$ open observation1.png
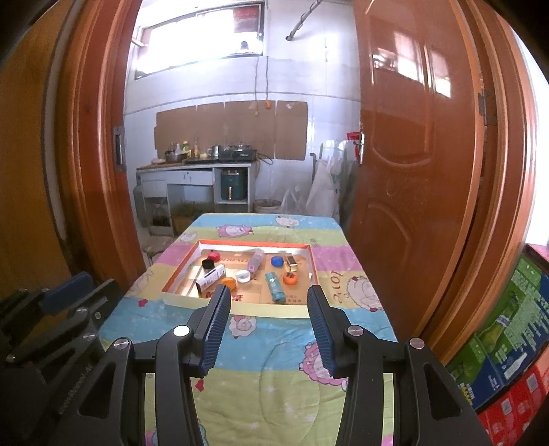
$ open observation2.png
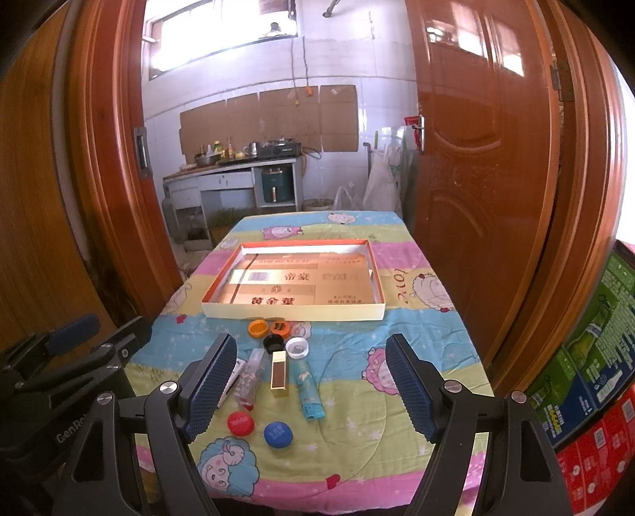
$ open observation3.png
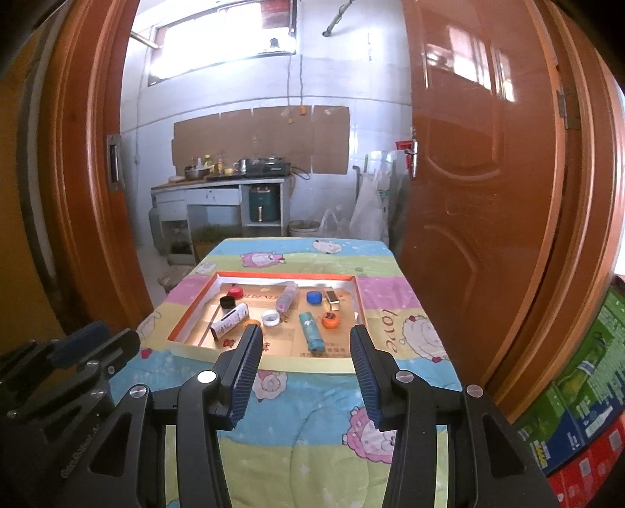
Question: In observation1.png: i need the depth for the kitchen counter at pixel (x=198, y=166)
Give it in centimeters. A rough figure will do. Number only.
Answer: 173

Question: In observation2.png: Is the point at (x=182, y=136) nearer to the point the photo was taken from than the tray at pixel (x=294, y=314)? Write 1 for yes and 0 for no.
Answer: 0

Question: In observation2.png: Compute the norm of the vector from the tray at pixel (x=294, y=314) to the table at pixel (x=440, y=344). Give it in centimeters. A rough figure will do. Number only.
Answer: 23

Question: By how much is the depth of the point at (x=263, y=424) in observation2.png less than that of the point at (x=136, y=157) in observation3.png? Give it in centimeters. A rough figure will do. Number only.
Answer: 183

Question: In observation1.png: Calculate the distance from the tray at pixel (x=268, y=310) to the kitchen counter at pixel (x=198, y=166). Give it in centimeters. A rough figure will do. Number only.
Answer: 169

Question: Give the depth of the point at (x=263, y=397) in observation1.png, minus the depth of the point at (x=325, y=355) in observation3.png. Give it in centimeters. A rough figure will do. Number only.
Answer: -12

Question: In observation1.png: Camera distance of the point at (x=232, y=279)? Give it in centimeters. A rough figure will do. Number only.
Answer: 43

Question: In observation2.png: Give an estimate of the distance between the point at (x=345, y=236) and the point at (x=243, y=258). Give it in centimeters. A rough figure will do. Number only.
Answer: 27

